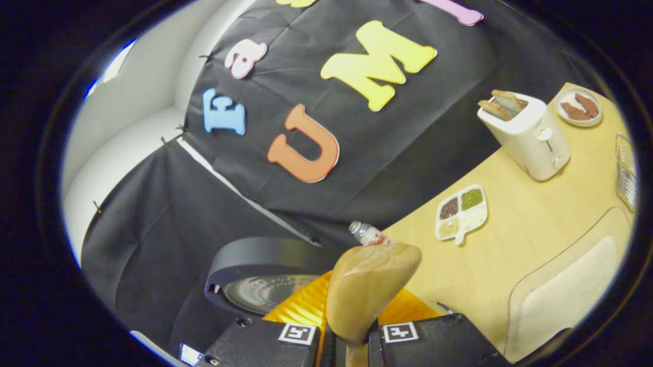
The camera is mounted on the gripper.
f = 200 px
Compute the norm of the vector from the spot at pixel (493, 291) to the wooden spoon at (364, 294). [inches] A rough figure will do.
Approx. 14 inches

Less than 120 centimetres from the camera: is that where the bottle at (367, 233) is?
Yep

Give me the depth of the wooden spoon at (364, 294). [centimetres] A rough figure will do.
Approx. 6 centimetres

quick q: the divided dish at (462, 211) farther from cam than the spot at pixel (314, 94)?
Nope

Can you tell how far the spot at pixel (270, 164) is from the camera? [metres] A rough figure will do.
Approx. 0.88 metres

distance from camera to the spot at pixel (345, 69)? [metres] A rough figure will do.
Approx. 0.61 metres

